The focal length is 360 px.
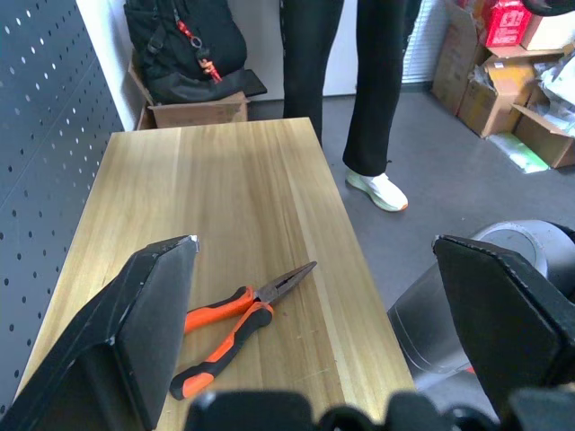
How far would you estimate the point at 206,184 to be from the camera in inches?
16.75

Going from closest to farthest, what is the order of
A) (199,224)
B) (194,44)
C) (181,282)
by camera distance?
1. (181,282)
2. (199,224)
3. (194,44)

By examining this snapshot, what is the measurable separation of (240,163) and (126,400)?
0.41 metres

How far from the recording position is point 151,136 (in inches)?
19.84

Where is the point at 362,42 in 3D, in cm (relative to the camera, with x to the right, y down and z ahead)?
(21.5, -50.4, 101.1)

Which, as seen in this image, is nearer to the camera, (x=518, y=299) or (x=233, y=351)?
(x=518, y=299)

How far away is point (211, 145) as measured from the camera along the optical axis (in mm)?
486

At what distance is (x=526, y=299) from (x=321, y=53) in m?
1.00

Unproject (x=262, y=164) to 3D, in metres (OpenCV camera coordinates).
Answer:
(-0.032, -0.067, 0.453)

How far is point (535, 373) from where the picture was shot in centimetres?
6.5

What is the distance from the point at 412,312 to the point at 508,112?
4.946 feet

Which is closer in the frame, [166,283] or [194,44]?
[166,283]

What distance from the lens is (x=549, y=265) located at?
298 millimetres

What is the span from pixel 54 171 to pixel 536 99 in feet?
5.78

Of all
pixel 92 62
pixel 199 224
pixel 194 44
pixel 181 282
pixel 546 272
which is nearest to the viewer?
pixel 181 282

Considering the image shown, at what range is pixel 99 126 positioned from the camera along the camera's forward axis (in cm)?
46.6

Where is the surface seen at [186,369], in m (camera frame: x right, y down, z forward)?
(-0.074, 0.111, 0.257)

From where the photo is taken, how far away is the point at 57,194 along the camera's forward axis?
1.115ft

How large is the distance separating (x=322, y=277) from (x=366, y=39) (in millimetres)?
891

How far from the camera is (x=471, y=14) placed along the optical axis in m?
1.49

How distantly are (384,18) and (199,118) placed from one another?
2.004ft

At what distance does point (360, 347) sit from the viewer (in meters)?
0.28

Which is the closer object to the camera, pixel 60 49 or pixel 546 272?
pixel 546 272
